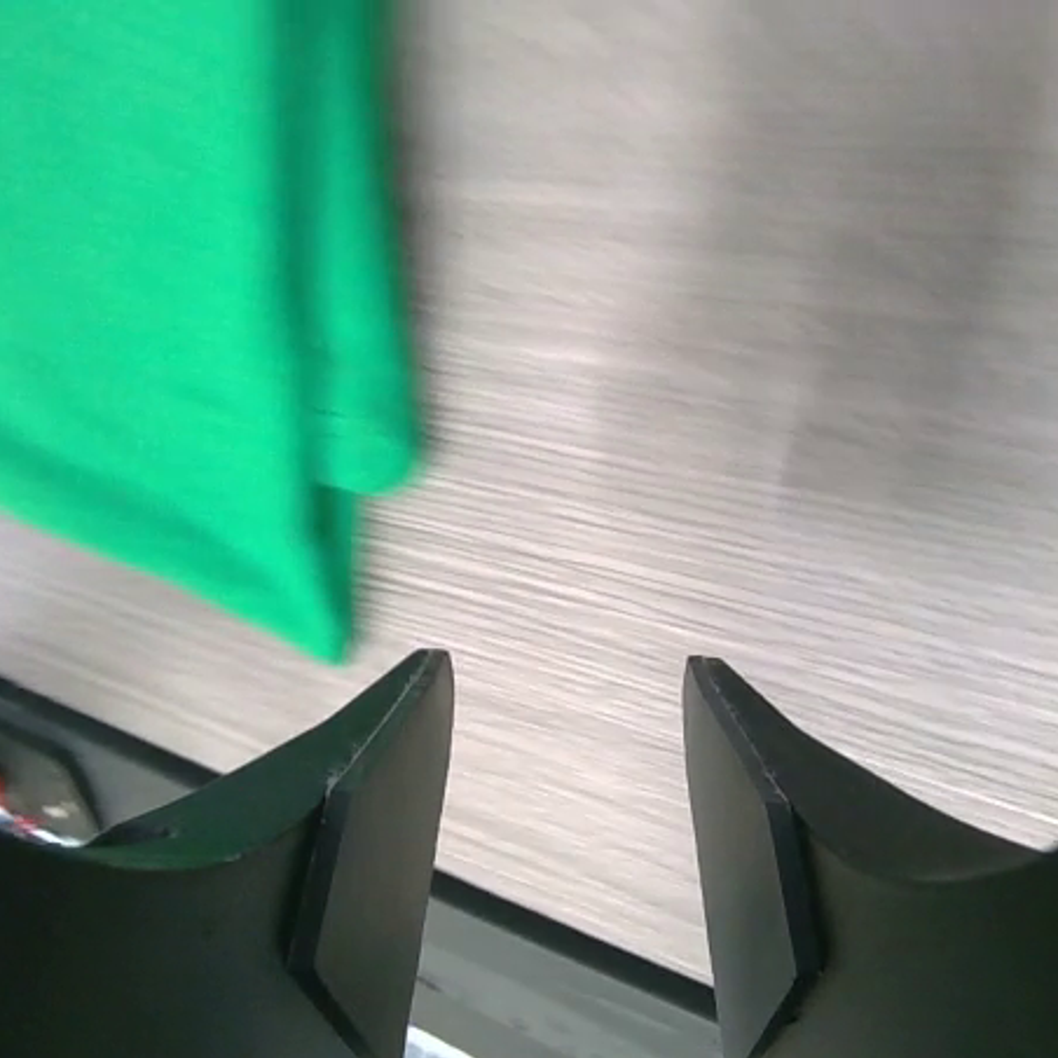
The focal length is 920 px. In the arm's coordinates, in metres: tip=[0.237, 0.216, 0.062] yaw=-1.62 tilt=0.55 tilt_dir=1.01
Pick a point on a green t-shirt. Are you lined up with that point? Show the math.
Green t-shirt: at (115, 298)
Going straight down, the gripper lands at: (682, 523)
Error right in the picture ~ -0.134 m
Error up in the picture ~ 0.029 m
Picture right, in the arm's axes = (cos(yaw), sin(yaw)) = (cos(-1.62), sin(-1.62)) = (-0.049, -0.999)
Picture up, in the arm's axes = (-sin(yaw), cos(yaw)) = (0.999, -0.049)
Move = error right * picture right + error up * picture up = -0.134 * (-0.049, -0.999) + 0.029 * (0.999, -0.049) = (0.036, 0.132) m
New position = tip + move = (0.237, 0.216) + (0.036, 0.132) = (0.273, 0.348) m
Length of the move = sqrt(0.036**2 + 0.132**2) = 0.137 m
Lined up (within 0.02 m)? 0.137 >= 0.02, so no
